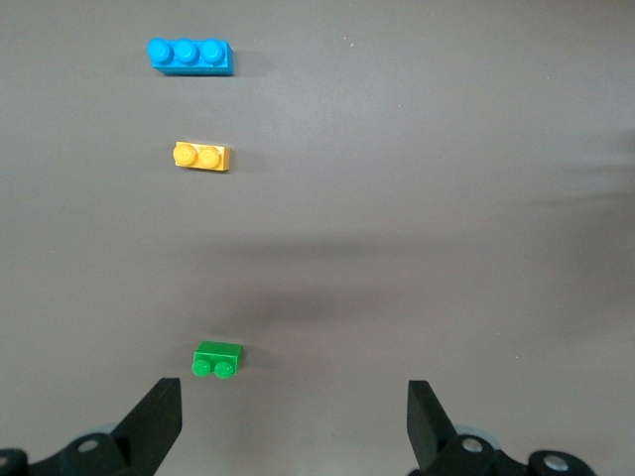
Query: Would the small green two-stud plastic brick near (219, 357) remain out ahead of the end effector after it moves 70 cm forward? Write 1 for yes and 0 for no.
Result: 0
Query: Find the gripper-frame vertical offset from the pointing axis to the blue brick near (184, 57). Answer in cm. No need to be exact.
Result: up by 26 cm
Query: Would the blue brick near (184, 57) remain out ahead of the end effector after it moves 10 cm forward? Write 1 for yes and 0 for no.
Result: 1
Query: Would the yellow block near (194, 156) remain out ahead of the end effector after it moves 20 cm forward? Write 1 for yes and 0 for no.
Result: 1
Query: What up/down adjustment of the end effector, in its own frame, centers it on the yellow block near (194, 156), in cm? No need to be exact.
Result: up by 14 cm
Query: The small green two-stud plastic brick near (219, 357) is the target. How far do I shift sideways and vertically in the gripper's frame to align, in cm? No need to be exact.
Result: left by 14 cm; down by 14 cm
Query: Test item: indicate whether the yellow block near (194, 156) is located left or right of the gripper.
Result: left
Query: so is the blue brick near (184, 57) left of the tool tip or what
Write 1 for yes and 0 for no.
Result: 1
